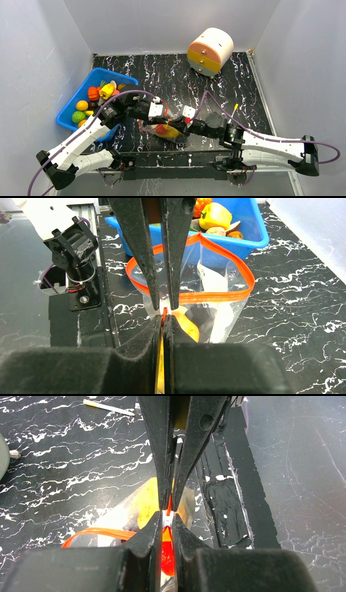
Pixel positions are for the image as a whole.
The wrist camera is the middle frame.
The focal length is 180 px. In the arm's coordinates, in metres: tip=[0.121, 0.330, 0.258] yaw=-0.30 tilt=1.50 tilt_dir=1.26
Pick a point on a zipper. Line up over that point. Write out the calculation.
Zipper: pixel (212, 297)
Going straight down, the gripper lands at: (163, 318)
Offset right in the picture ~ 0.047 m
Offset up in the picture ~ 0.026 m
Picture right, in the arm's axes = (cos(yaw), sin(yaw)) = (cos(-0.30), sin(-0.30)) = (0.955, -0.296)
Picture up, in the arm's axes = (-sin(yaw), cos(yaw)) = (0.296, 0.955)
Move = offset right * picture right + offset up * picture up = 0.047 * (0.955, -0.296) + 0.026 * (0.296, 0.955) = (0.053, 0.011) m
Target = tip + move = (0.121, 0.330) + (0.053, 0.011) = (0.174, 0.341) m
Length of the move = sqrt(0.053**2 + 0.011**2) = 0.054 m
Lined up already (within 0.02 m)? 0.054 >= 0.02, so no
